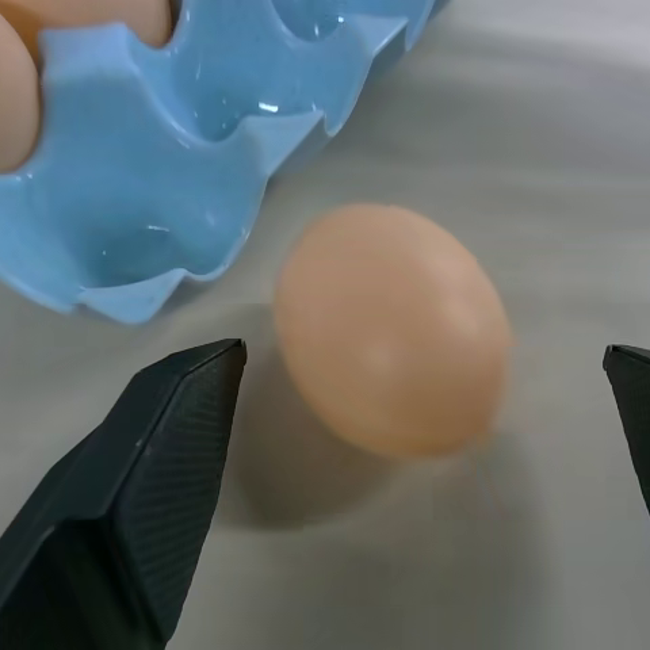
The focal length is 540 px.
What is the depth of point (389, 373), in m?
0.079
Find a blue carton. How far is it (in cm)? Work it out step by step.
Position in the image: (174, 161)
Edges: (88, 27), (269, 179)
Apparent size = sqrt((269 - 88)^2 + (179 - 27)^2) = 236 px
Real size: about 4.6 cm
Distance = focal length * real size / apparent size = 540 * 4.6 / 236 = 10.5 cm
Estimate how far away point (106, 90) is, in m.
0.104
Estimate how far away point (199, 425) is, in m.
0.077
